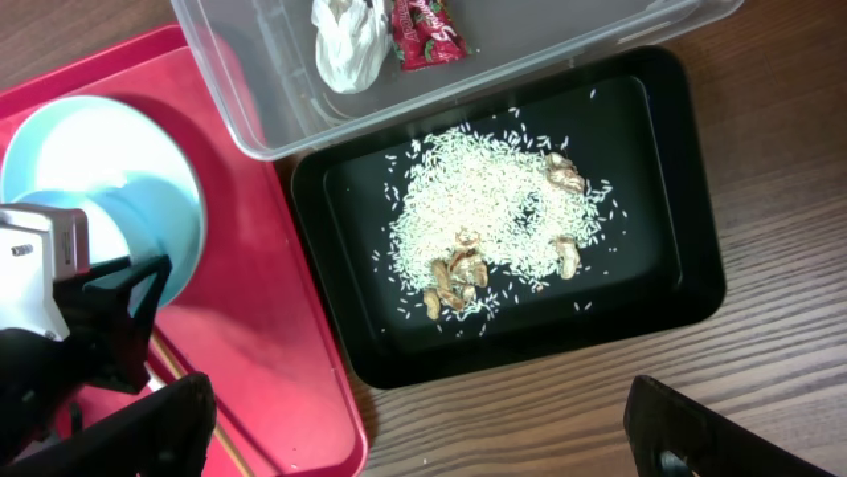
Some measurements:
Measured along the approach axis, the fingertips are short of the black tray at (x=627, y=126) by 24 centimeters.
With respect to the gripper tips, the lateral displacement of the black tray is 15 centimeters to the right.
